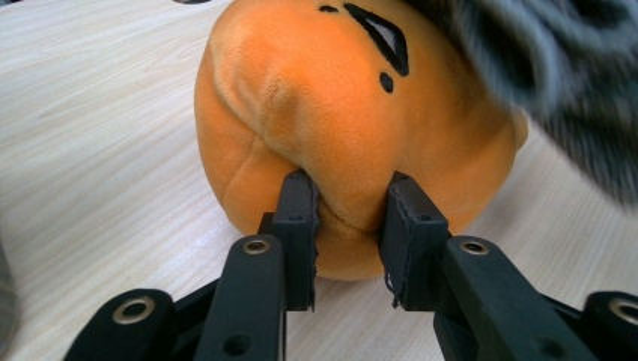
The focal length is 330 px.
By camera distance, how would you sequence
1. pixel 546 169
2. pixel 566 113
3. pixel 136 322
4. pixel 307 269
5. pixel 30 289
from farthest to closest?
1. pixel 546 169
2. pixel 30 289
3. pixel 566 113
4. pixel 307 269
5. pixel 136 322

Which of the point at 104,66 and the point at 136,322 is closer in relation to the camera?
the point at 136,322

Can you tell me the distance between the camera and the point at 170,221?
0.17m

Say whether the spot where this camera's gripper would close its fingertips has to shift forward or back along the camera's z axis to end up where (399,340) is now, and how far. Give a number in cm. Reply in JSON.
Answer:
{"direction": "forward", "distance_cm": 2.8}

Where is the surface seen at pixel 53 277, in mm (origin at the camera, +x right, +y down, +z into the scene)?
(-122, 45, 149)

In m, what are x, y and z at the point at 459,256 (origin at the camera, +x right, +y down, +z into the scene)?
(0.028, 0.015, 0.065)

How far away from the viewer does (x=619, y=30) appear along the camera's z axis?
0.08 meters

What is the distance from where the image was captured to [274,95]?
82 mm

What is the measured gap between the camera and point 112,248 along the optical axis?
0.16 metres

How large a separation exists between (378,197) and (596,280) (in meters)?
0.15

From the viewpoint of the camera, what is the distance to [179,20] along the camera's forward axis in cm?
28.7

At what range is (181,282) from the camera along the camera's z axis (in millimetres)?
151

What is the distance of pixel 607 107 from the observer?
0.09 metres

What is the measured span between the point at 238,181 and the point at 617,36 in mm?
108

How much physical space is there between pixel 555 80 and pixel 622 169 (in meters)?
0.04

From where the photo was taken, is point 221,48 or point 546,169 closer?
point 221,48

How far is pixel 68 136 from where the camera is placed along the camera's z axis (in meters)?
0.20

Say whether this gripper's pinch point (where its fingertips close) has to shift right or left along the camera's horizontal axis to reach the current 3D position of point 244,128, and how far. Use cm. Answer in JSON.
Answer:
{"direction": "left", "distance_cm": 3.1}

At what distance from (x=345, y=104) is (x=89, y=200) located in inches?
6.39

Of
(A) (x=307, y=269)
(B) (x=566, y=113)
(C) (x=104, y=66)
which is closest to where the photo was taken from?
(A) (x=307, y=269)

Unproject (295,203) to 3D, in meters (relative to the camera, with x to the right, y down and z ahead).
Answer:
(-0.006, 0.006, 0.079)

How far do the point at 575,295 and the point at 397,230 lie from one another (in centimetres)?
13.8

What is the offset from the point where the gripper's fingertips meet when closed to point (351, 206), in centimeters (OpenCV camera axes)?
(-0.1, 0.0, -2.6)

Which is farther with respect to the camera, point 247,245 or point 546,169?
point 546,169

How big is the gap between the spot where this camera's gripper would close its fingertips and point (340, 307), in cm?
6.1

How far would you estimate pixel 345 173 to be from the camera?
0.08 m
